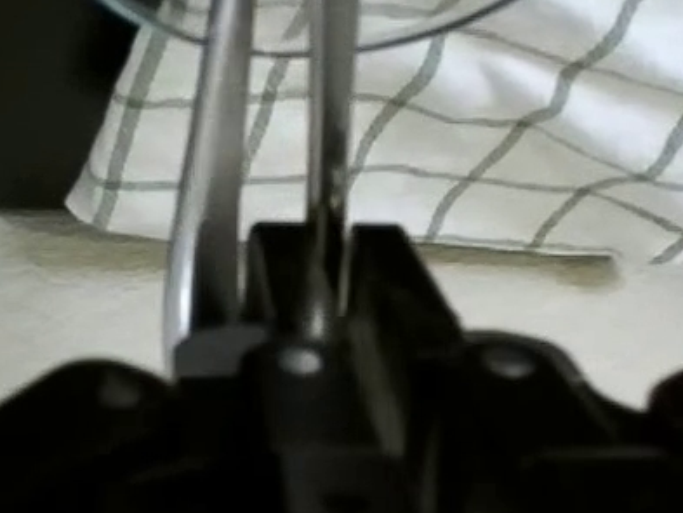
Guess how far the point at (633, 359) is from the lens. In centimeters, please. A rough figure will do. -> 49
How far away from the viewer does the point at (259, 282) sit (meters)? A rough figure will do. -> 0.15
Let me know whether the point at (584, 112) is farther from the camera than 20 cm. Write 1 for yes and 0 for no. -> 1
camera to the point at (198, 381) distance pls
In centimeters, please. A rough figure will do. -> 13
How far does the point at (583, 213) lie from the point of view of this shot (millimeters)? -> 444
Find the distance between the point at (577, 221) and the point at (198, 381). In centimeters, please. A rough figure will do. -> 33
